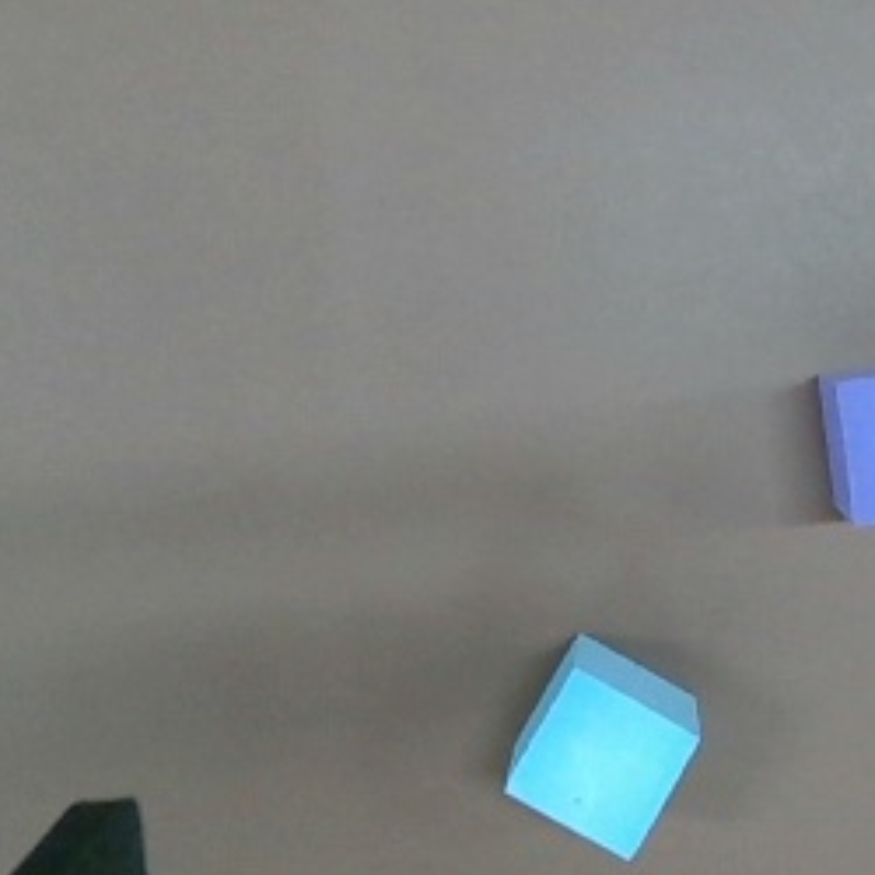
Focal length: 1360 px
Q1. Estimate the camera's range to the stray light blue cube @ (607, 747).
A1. About 0.550 metres

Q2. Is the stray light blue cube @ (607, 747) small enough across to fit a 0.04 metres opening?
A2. No

